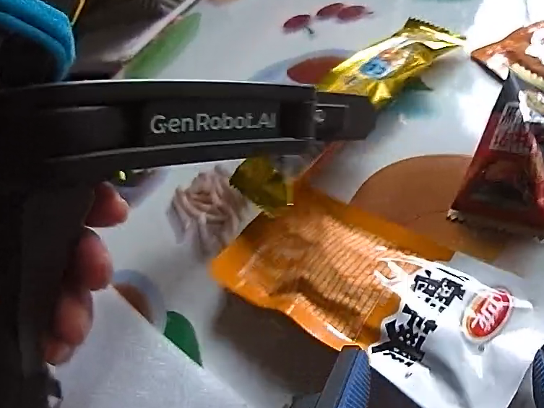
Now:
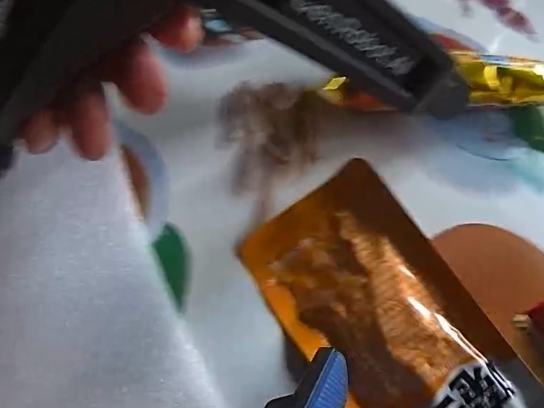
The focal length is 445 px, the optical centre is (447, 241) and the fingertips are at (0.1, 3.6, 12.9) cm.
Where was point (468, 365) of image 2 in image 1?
[420, 271]
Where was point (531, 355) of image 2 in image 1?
[469, 241]
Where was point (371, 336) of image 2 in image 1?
[333, 278]
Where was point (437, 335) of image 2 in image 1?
[386, 260]
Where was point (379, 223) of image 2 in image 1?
[314, 211]
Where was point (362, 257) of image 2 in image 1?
[309, 237]
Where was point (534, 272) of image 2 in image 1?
[445, 173]
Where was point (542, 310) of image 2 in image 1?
[462, 195]
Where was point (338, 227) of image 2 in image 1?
[286, 229]
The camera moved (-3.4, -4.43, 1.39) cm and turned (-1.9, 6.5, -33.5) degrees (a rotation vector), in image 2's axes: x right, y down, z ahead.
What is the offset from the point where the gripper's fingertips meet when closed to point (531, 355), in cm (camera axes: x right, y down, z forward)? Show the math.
In image 1: (469, 241)
Lens distortion: small
Corrected for the turn = (469, 241) rotated by (1.9, -6.5, 33.5) degrees = (422, 225)
Disparity in y = 225 - 355 = -130 px
Pixels from centre = 225 - 241 = -16 px
Depth = (focal length · move down - pixels from centre · move ahead) / disparity = (445 · (-4.43) - (-16) · 1.39) / (-130) = (-1971.35 - (-22.24)) / (-130) = -1949.11 / (-130) = 15.0 cm
Right of the camera ≈ 2.9 cm
Down from the camera ≈ 4.0 cm
Offset = (right, down, depth) - fingertips = (2.9, 4.0, 15.0) - (0.1, 3.6, 12.9) = (2.8, 0.4, 2.1) cm
Would closing now pinch that exact spot? no
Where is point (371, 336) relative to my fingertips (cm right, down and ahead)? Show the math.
In image 1: (333, 278)
Lens distortion: small
Corrected for the turn = (333, 278) rotated by (1.9, -6.5, 33.5) degrees = (283, 179)
Disparity in y = 179 - 336 = -157 px
Pixels from centre = 179 - 241 = -62 px
Depth = (focal length · move down - pixels from centre · move ahead) / disparity = (445 · (-4.43) - (-62) · 1.39) / (-157) = (-1971.35 - (-86.18)) / (-157) = -1885.17 / (-157) = 12.0 cm
Right of the camera = (x - centre x) · depth / focal length = (371 - 447) · 12.0 / 445 = -2.0 cm
Down from the camera = (y - centre y) · depth / focal length = (336 - 241) · 12.0 / 445 = 2.6 cm
Offset = (right, down, depth) - fingertips = (-2.0, 2.6, 12.0) - (0.1, 3.6, 12.9) = (-2.1, -1.0, -0.9) cm
Would closing now pinch that exact spot? maybe
